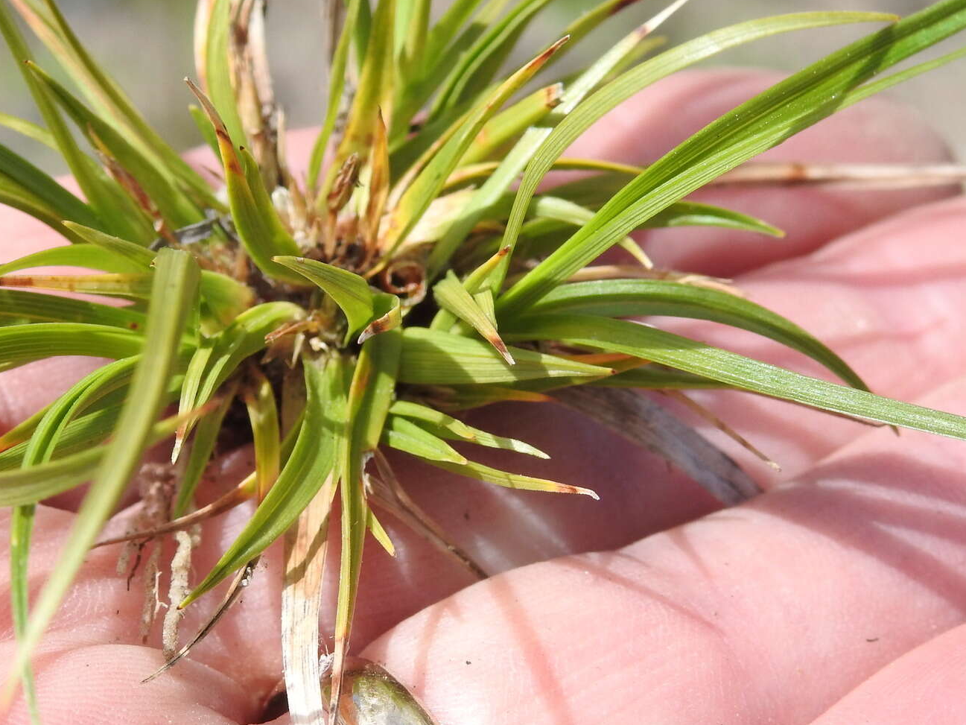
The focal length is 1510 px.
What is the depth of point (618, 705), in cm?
14.8
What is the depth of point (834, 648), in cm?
15.5
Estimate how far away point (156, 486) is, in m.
0.157
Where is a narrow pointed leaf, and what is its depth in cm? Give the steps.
Pixel: (125, 438)
Endpoints: (7, 700), (192, 258)
Size in pixels = sqrt((192 - 7)^2 + (700 - 258)^2) = 479 px
True size ≈ 3.4 cm
Depth = focal length * true size / size in pixels = 1510 * 3.4 / 479 = 10.7 cm
